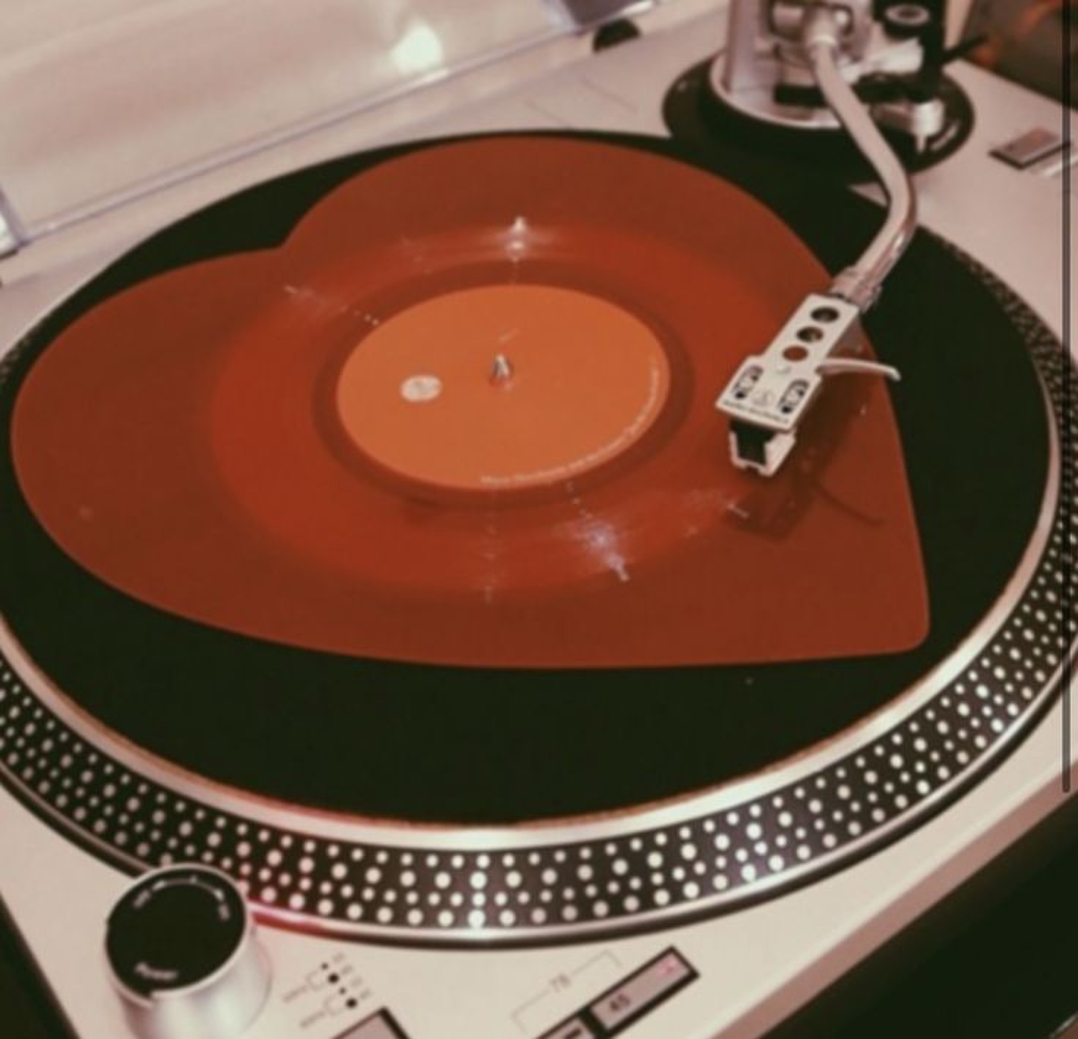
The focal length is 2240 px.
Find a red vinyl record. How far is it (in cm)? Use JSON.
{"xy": [475, 430], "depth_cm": 64.4}
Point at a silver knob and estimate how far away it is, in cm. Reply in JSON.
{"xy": [186, 956], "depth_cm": 49.2}
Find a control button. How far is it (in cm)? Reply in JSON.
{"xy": [642, 991], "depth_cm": 50.7}
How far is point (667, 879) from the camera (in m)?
0.517
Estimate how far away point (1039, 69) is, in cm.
82.4
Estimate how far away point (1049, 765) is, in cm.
55.1
